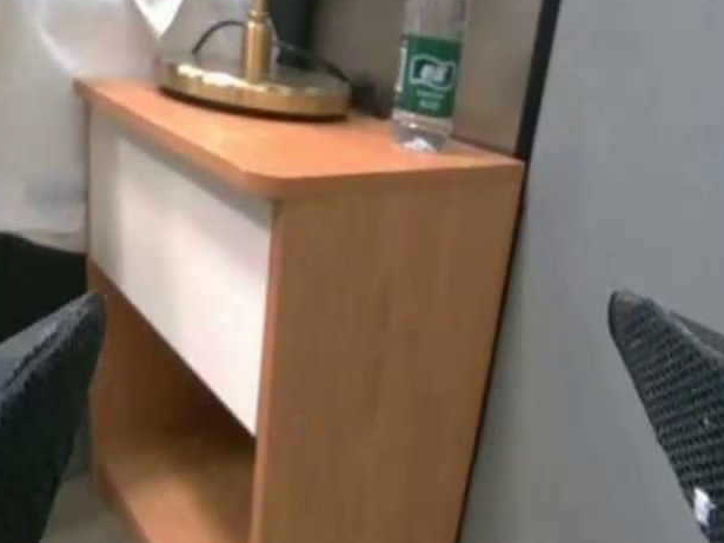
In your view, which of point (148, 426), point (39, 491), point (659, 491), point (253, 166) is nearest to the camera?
point (39, 491)

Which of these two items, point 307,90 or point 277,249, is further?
point 307,90

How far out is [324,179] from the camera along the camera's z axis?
430 mm

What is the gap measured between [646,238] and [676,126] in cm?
7.6

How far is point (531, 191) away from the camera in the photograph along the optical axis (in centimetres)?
62.0

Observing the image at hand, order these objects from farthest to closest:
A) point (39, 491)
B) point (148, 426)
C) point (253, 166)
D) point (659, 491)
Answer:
point (148, 426), point (659, 491), point (253, 166), point (39, 491)

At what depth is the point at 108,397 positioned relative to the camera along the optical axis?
79.7 cm

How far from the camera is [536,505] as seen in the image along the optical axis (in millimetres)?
665

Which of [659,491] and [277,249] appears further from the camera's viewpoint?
[659,491]

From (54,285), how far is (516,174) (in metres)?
0.584

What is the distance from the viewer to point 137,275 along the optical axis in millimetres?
625

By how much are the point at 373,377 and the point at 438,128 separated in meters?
0.194

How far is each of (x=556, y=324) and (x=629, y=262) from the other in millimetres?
88

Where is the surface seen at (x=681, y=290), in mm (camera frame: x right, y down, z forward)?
(280, 13, 534)

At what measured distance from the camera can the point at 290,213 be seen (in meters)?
0.424

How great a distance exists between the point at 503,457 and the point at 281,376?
34.1 centimetres

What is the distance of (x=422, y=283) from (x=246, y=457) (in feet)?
1.449

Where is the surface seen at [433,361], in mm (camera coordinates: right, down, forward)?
(73, 68, 597)

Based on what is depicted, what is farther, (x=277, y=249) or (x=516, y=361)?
(x=516, y=361)

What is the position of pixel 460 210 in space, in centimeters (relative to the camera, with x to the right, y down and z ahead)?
(9.2, -4.4, 55.7)

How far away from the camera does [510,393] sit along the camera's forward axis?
2.195 ft

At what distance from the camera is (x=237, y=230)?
18.41 inches

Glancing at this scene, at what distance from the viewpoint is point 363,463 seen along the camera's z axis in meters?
0.567
